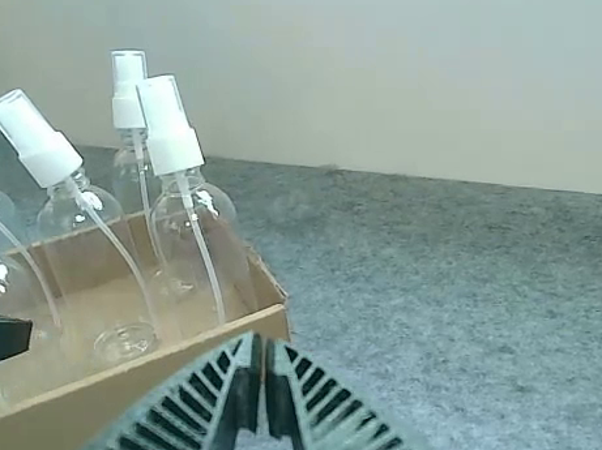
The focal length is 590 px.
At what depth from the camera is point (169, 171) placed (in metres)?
0.256

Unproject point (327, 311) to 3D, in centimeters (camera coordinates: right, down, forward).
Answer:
(1.5, 5.0, 34.0)

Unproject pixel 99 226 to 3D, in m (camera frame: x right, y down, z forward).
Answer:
(-0.098, 0.001, 0.287)

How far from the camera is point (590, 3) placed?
366mm

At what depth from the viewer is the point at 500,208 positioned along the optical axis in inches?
16.37

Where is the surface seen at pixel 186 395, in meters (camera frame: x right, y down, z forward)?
(-0.021, 0.031, 0.107)

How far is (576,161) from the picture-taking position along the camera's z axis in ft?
1.370

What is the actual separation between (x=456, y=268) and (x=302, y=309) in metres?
0.099

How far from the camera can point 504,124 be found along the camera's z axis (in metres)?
0.427

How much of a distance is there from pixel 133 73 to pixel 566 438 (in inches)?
10.68

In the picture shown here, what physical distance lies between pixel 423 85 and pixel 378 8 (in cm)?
6.4

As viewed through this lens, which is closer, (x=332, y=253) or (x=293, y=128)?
(x=332, y=253)

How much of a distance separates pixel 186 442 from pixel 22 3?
0.597m

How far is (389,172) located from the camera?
0.488 metres

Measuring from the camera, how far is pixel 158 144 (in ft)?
0.835

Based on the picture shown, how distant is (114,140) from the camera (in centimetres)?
61.6

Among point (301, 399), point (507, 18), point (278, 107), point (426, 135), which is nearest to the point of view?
point (301, 399)

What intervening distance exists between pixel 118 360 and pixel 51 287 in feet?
0.291

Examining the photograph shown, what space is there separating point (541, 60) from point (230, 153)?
282 mm

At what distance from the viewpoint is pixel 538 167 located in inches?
16.97

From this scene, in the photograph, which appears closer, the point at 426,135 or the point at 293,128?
the point at 426,135

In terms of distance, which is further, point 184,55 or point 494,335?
point 184,55

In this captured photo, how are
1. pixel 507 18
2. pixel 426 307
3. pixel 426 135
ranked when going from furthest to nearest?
pixel 426 135, pixel 507 18, pixel 426 307
